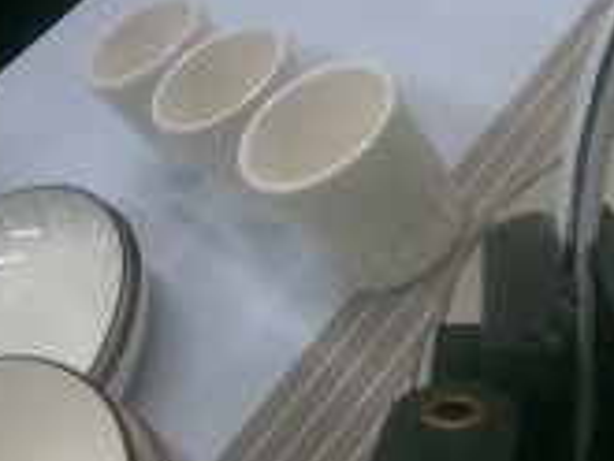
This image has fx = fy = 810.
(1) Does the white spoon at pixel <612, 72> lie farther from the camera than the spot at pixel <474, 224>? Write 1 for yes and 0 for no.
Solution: 0
